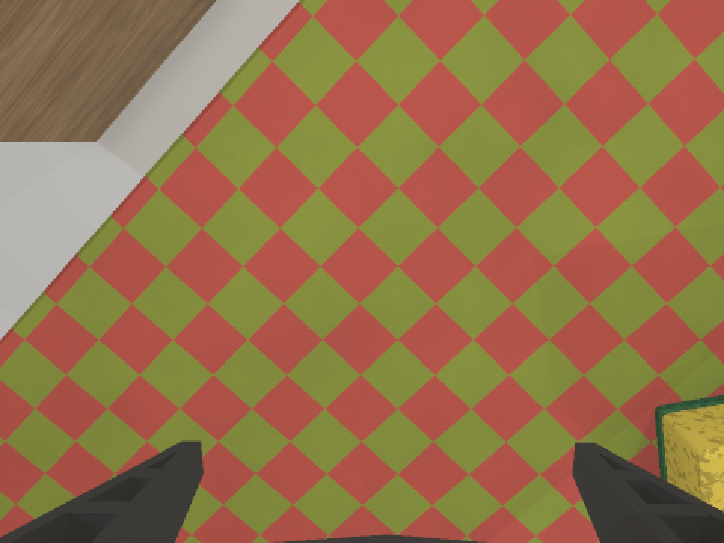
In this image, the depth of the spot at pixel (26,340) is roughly 235 mm.
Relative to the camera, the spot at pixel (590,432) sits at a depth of 233 mm.
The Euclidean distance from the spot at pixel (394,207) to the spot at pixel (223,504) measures 151 mm.
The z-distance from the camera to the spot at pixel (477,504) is 243 mm.
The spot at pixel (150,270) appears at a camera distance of 226 mm.
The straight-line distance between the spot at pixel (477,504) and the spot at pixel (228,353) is 126 mm.
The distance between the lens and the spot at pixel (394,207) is 215 mm.
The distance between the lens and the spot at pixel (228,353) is 232 mm.
